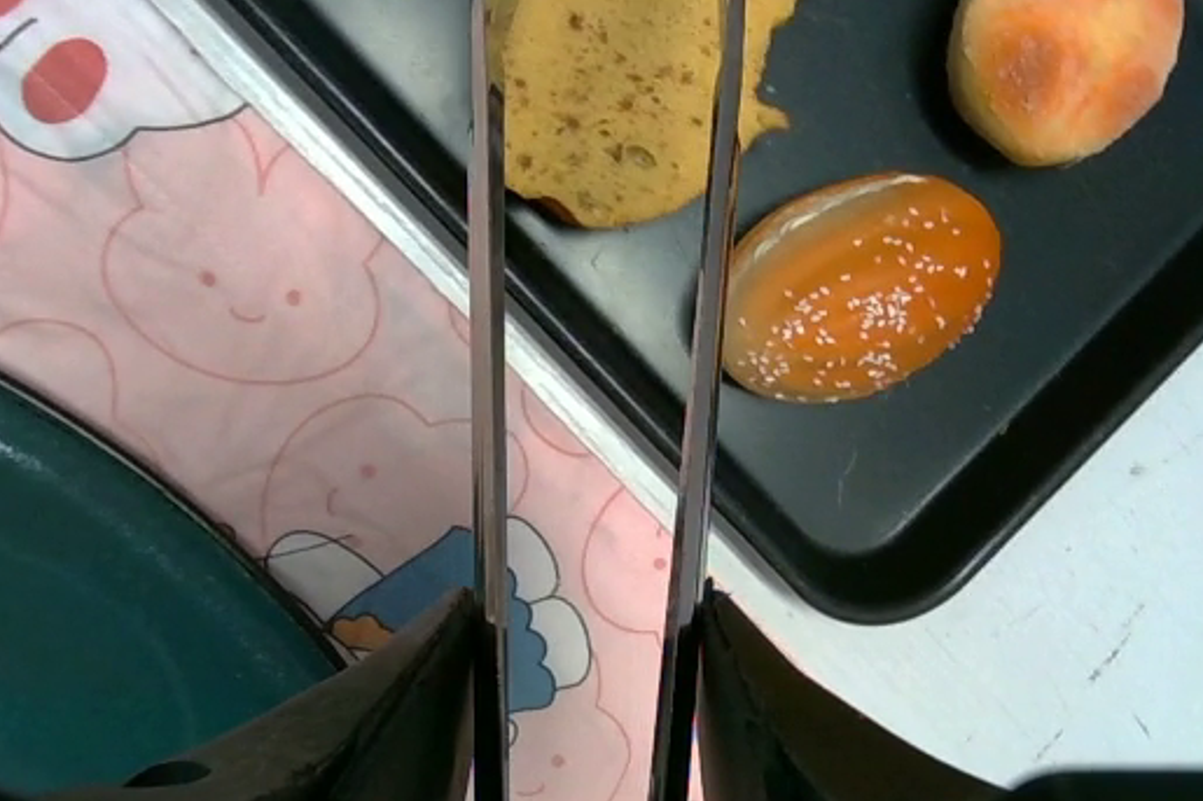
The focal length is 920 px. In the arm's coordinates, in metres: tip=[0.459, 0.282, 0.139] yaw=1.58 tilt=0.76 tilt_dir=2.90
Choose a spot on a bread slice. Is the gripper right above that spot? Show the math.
Bread slice: pixel (627, 73)
Spot straight below the gripper: (511, 500)
Gap right in the picture ≈ 0.026 m
Gap up in the picture ≈ 0.109 m
Picture right, in the arm's axes = (cos(yaw), sin(yaw)) = (cos(1.58), sin(1.58)) = (-0.009, 1.000)
Picture up, in the arm's axes = (-sin(yaw), cos(yaw)) = (-1.000, -0.009)
Move = gap right * picture right + gap up * picture up = 0.026 * (-0.009, 1.000) + 0.109 * (-1.000, -0.009) = (-0.109, 0.025) m
New position = tip + move = (0.459, 0.282) + (-0.109, 0.025) = (0.350, 0.307) m
Length of the move = sqrt((-0.109)^2 + 0.025^2) = 0.112 m
Lined up (within 0.02 m)? 0.112 >= 0.02, so no
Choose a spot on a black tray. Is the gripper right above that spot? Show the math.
Black tray: pixel (977, 496)
Spot straight below the gripper: (511, 500)
Gap right in the picture ≈ 0.143 m
Gap up in the picture ≈ -0.001 m
Picture right, in the arm's axes = (cos(yaw), sin(yaw)) = (cos(1.58), sin(1.58)) = (-0.009, 1.000)
Picture up, in the arm's axes = (-sin(yaw), cos(yaw)) = (-1.000, -0.009)
Move = gap right * picture right + gap up * picture up = 0.143 * (-0.009, 1.000) + (-0.001) * (-1.000, -0.009) = (0.000, 0.143) m
New position = tip + move = (0.459, 0.282) + (0.000, 0.143) = (0.459, 0.425) m
Length of the move = sqrt(0.000^2 + 0.143^2) = 0.143 m
Lined up (within 0.02 m)? 0.143 >= 0.02, so no
